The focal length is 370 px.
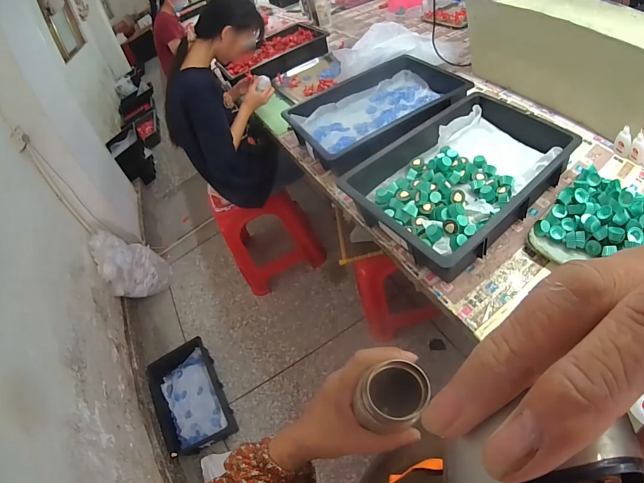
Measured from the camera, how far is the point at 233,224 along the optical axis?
56.10 inches

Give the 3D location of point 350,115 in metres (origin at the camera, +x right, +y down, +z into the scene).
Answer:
(0.079, -0.375, 1.057)

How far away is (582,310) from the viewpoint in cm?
7.3

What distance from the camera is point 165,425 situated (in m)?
1.339

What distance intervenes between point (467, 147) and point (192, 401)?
4.601 ft

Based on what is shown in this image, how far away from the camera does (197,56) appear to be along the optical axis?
3.355 feet

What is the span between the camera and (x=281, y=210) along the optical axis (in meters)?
1.476

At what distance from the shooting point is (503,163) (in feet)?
2.425

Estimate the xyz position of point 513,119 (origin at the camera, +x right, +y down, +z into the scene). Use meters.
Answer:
(0.450, -0.290, 0.756)

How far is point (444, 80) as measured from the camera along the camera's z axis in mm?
1031

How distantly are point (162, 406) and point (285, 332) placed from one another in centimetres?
67.7

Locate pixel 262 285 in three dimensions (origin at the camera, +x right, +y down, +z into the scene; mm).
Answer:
(-277, 203, 1697)

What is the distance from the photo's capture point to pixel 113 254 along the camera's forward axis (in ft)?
5.433

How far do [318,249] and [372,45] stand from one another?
95.3cm

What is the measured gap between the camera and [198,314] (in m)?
1.767
